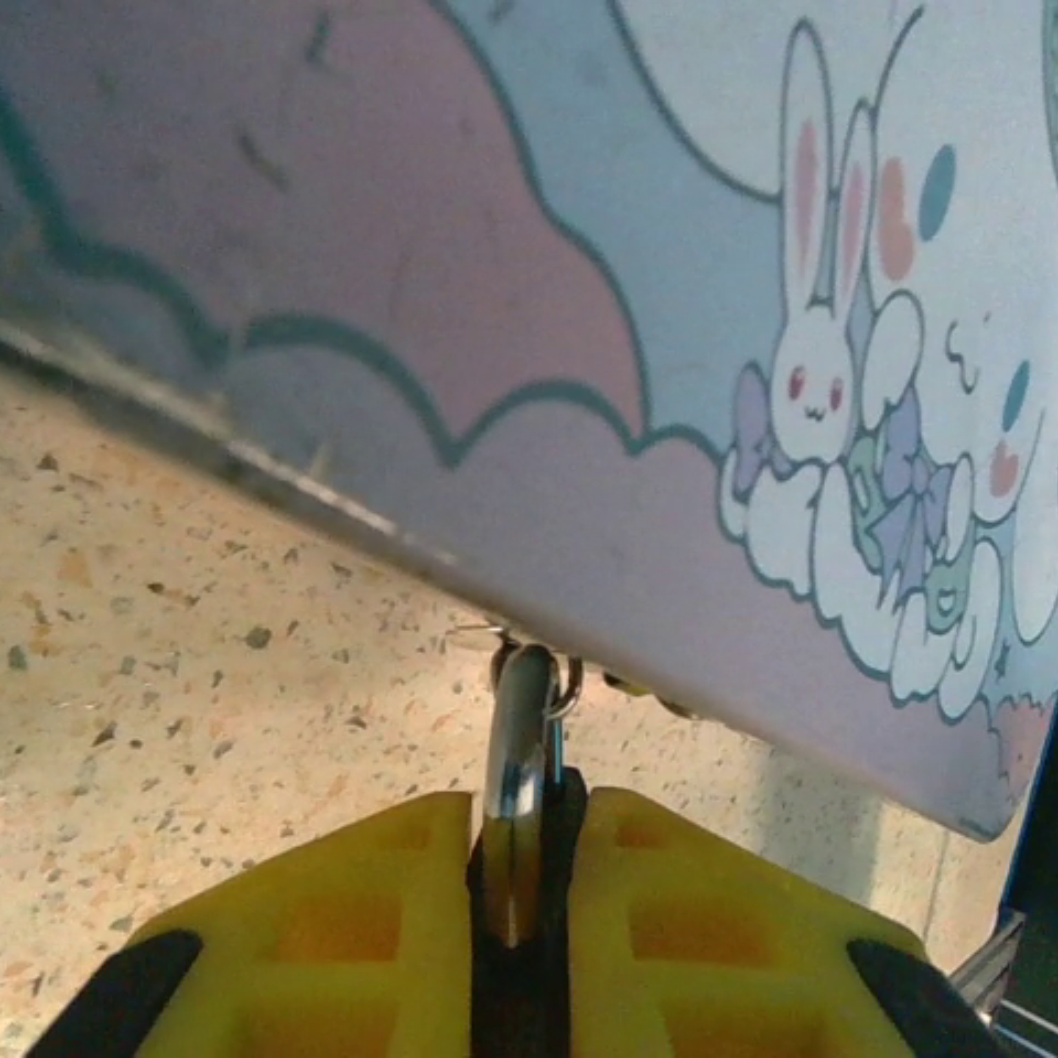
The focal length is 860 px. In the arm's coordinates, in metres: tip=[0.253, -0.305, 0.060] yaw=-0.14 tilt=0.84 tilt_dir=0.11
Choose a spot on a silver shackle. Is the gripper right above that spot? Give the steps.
Silver shackle: at (512, 752)
Spot straight below the gripper: (282, 700)
Error right in the image ≈ -0.007 m, after correcting for the viewing angle (in raw pixels, the point is right of the landing spot)
Error up in the image ≈ 0.016 m, after correcting for the viewing angle (in raw pixels, the point is below the landing spot)
Image right, in the arm's axes = (cos(yaw), sin(yaw)) = (cos(-0.14), sin(-0.14)) = (0.990, -0.140)
Image up, in the arm's axes = (-sin(yaw), cos(yaw)) = (0.140, 0.990)
Move = error right × image right + error up × image up = -0.007 × (0.990, -0.140) + 0.016 × (0.140, 0.990) = (-0.005, 0.017) m
Target = tip + move = (0.253, -0.305) + (-0.005, 0.017) = (0.248, -0.288) m
Distance to move = √((-0.005)² + 0.017²) = 0.018 m
Lined up (within 0.02 m)? 0.018 < 0.02, so yes
